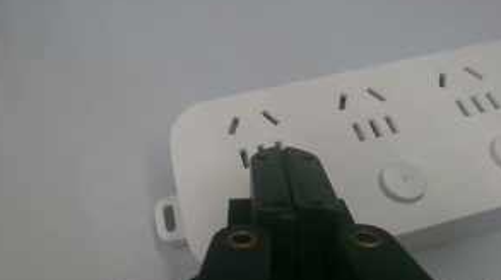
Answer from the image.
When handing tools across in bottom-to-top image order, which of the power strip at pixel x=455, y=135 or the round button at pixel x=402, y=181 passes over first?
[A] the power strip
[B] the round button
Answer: B
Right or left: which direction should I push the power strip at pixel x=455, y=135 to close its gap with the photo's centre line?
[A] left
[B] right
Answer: A
